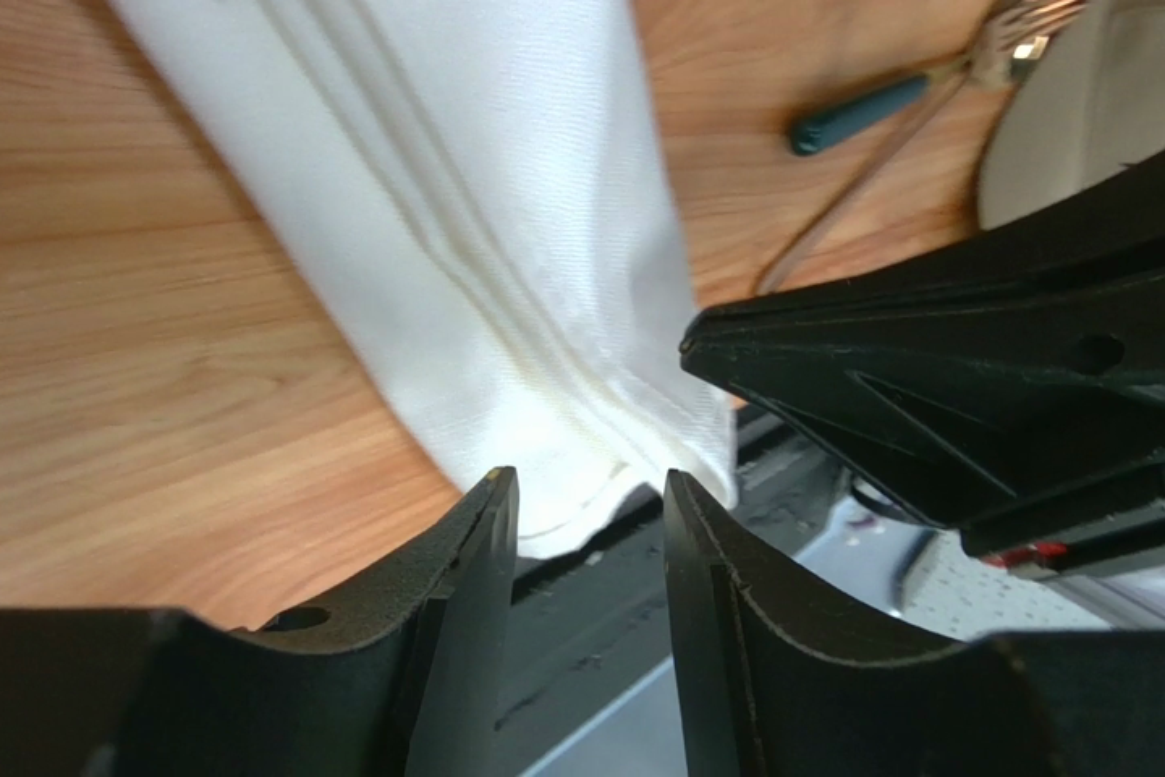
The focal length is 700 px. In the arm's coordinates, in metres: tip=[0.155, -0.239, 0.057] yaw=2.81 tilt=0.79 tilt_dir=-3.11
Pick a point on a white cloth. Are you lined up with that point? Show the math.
White cloth: at (427, 128)
Where the gripper would land if lowered vertically: (461, 384)
Gap right in the image ~ -0.002 m
Gap up in the image ~ 0.064 m
Image right, in the arm's axes = (cos(yaw), sin(yaw)) = (cos(2.81), sin(2.81)) = (-0.946, 0.326)
Image up, in the arm's axes = (-sin(yaw), cos(yaw)) = (-0.326, -0.946)
Move = gap right * image right + gap up * image up = -0.002 * (-0.946, 0.326) + 0.064 * (-0.326, -0.946) = (-0.019, -0.061) m
Goal = tip + move = (0.155, -0.239) + (-0.019, -0.061) = (0.136, -0.300) m
Distance to move = sqrt((-0.019)**2 + (-0.061)**2) = 0.064 m
Lined up (within 0.02 m)? 0.064 >= 0.02, so no
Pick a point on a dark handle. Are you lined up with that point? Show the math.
Dark handle: at (821, 130)
Where the gripper would land if lowered vertically: (461, 384)
Gap right in the image ~ 0.149 m
Gap up in the image ~ 0.038 m
Image right, in the arm's axes = (cos(yaw), sin(yaw)) = (cos(2.81), sin(2.81)) = (-0.946, 0.326)
Image up, in the arm's axes = (-sin(yaw), cos(yaw)) = (-0.326, -0.946)
Move = gap right * image right + gap up * image up = 0.149 * (-0.946, 0.326) + 0.038 * (-0.326, -0.946) = (-0.153, 0.013) m
Goal = tip + move = (0.155, -0.239) + (-0.153, 0.013) = (0.002, -0.226) m
Distance to move = sqrt((-0.153)**2 + 0.013**2) = 0.154 m
Lined up (within 0.02 m)? 0.154 >= 0.02, so no
